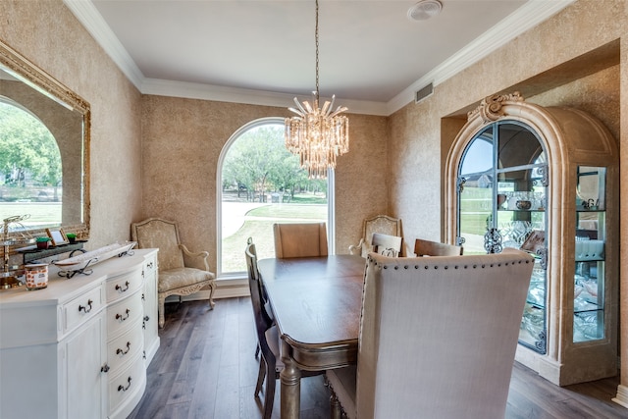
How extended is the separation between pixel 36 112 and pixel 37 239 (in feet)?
2.50

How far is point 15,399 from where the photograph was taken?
1.14 m

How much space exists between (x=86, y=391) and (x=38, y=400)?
237mm

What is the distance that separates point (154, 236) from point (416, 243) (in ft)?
9.84

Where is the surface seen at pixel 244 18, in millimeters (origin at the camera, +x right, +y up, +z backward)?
(-577, 1597, -2355)

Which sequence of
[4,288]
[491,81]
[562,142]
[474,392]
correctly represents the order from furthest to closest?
[491,81] → [562,142] → [4,288] → [474,392]

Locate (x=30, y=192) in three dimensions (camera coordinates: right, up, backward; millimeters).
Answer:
(-1642, 97, -1638)

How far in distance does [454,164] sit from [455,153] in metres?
0.11

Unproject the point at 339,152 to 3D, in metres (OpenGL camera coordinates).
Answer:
(0.22, 0.50, -2.49)

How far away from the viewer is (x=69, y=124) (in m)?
2.00

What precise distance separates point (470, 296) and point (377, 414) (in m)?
0.52

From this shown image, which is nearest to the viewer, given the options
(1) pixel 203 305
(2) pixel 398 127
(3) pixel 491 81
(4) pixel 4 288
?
(4) pixel 4 288

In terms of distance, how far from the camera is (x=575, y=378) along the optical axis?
2008mm

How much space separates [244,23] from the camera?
2.42m

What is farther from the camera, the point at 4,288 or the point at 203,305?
the point at 203,305

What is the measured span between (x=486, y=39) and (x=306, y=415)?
132 inches

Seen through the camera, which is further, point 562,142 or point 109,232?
point 109,232

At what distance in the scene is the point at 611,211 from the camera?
2.03 meters

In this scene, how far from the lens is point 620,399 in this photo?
176 centimetres

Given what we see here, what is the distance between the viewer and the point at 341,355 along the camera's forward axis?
1121mm

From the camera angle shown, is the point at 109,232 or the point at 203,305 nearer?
the point at 109,232

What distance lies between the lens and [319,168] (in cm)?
227

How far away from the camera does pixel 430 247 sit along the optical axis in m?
2.28
